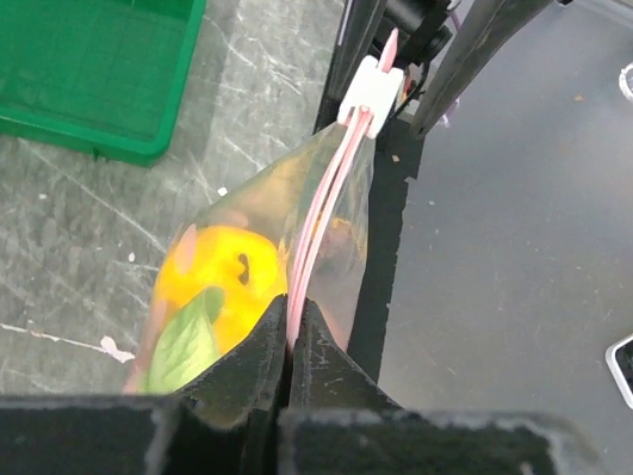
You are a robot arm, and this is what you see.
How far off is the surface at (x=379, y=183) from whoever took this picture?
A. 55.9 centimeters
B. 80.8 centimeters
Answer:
A
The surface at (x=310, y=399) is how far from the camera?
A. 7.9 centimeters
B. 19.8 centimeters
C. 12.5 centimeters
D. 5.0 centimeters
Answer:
A
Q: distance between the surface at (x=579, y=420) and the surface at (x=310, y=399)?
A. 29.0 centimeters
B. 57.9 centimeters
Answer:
B
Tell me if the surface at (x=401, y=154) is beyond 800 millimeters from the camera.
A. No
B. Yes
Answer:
A
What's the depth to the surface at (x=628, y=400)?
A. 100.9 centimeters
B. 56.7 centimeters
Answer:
B
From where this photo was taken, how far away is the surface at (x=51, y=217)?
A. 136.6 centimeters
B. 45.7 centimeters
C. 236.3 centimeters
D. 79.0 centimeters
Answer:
B
